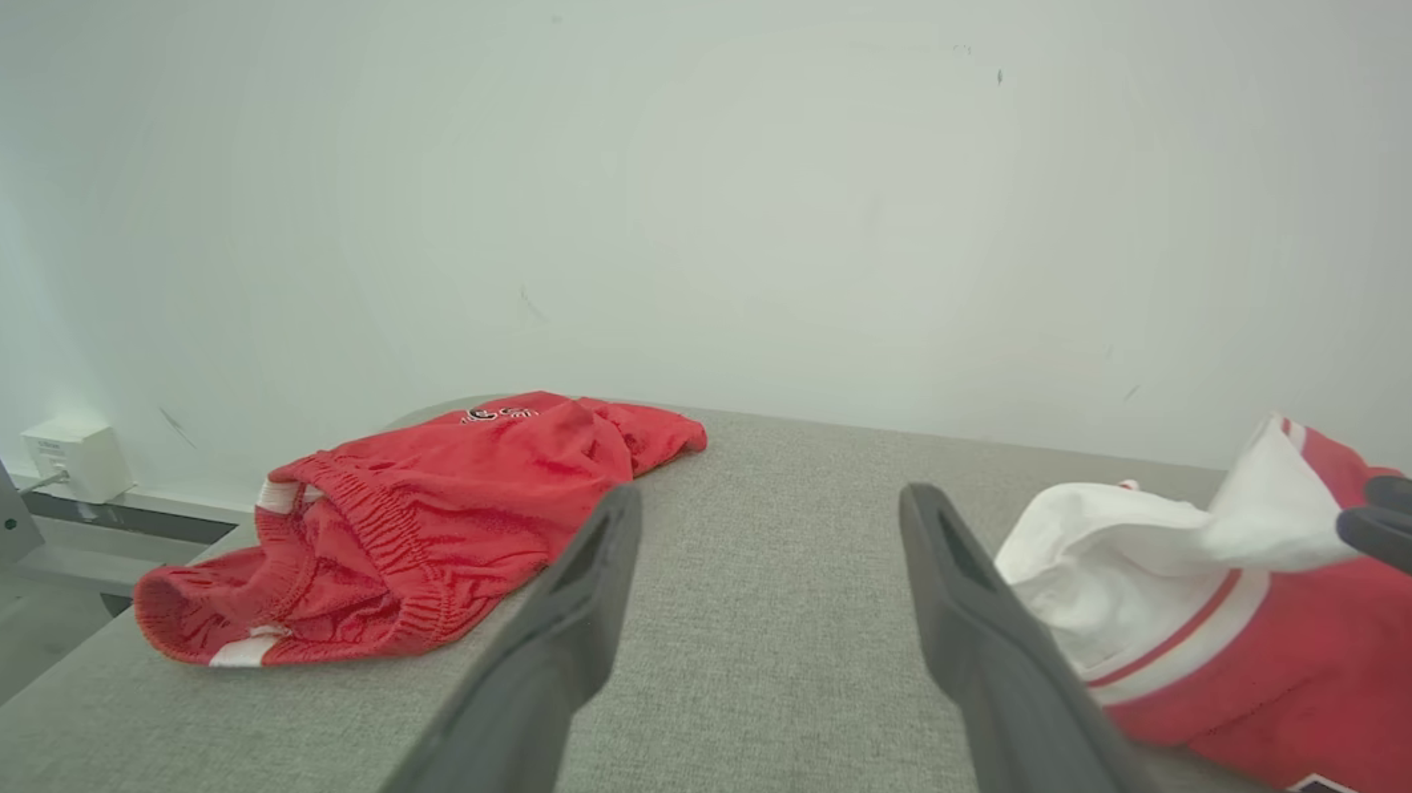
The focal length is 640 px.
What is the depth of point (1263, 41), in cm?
46.2
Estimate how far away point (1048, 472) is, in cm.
41.5
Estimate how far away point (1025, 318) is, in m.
0.57
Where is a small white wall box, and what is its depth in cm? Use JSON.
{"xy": [73, 448], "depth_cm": 70.1}
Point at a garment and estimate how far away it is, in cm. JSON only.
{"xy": [416, 517], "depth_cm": 26.4}
